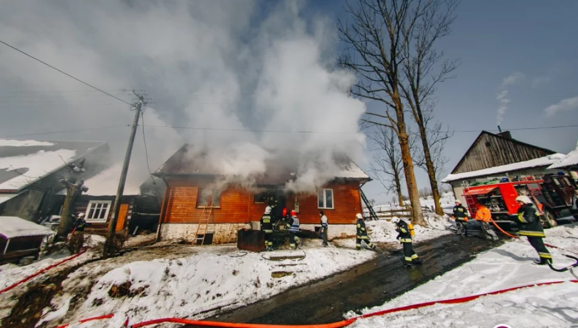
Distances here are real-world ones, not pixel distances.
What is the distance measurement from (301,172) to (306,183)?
88 cm

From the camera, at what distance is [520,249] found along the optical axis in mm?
6508

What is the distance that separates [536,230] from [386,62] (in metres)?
12.2

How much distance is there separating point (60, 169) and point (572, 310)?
23941 mm

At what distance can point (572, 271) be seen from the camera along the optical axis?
4.23 meters

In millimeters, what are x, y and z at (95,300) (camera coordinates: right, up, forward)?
(-4691, -3321, 4781)

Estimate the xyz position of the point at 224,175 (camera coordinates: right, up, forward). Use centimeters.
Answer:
(-392, -69, 1205)

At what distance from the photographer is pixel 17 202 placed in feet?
39.4

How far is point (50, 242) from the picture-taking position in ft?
28.0

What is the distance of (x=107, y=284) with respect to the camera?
16.7ft

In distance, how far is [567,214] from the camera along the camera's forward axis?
11.1m

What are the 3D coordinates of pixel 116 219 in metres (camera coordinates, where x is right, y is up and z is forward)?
(-8.36, -2.70, 9.57)

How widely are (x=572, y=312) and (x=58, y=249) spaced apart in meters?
14.9

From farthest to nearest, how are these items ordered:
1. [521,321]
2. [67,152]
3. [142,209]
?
[67,152] → [142,209] → [521,321]

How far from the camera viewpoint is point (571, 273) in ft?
13.7

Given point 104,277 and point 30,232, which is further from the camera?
point 30,232

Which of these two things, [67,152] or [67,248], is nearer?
[67,248]

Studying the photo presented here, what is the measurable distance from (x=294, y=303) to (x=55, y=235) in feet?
41.8

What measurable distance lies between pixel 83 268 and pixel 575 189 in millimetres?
21371

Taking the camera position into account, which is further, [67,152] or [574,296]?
[67,152]

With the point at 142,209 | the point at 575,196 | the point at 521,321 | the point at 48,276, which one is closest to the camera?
the point at 521,321

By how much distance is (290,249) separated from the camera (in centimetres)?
860

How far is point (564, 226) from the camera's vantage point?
27.9 ft
